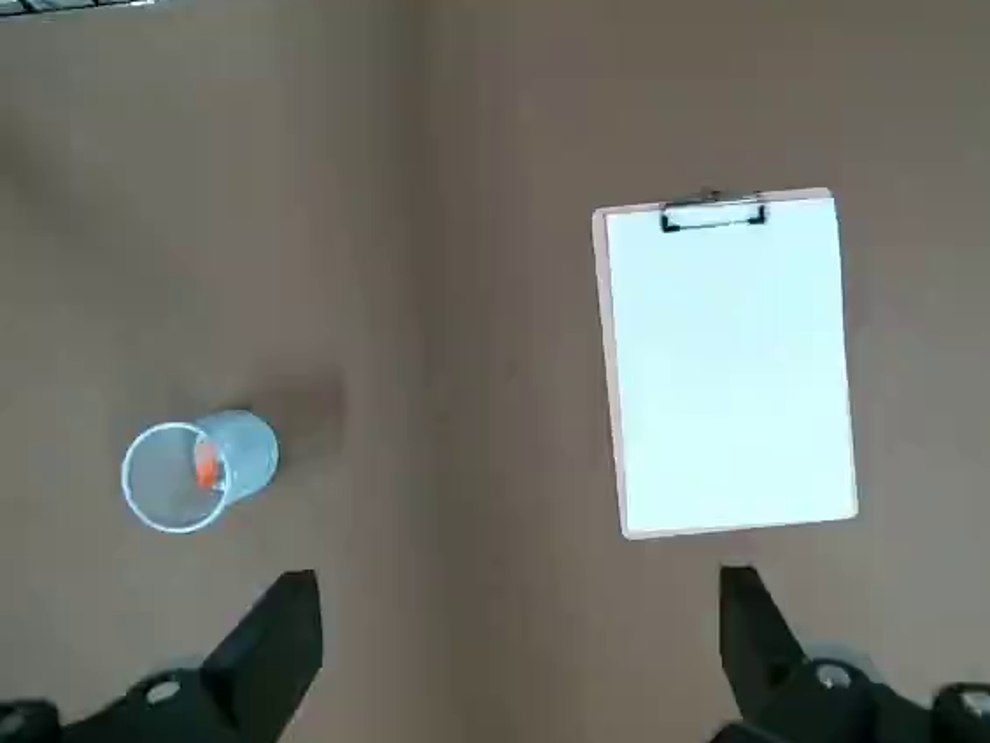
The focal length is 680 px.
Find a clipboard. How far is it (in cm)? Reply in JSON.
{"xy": [728, 363], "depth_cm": 63.0}
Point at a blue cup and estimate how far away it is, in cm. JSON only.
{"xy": [198, 472], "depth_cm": 59.4}
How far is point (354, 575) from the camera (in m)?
0.640
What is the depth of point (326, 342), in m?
0.635
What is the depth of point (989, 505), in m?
0.631
